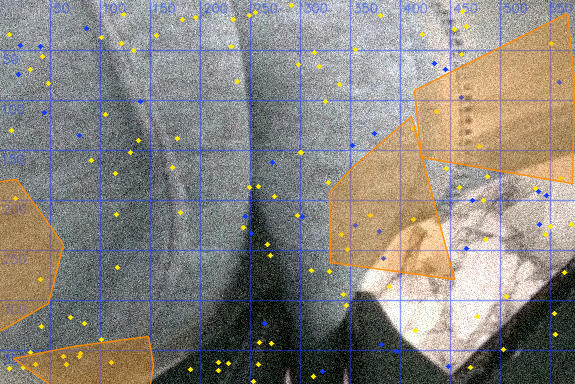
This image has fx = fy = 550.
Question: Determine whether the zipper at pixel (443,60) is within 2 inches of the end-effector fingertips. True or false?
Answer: False

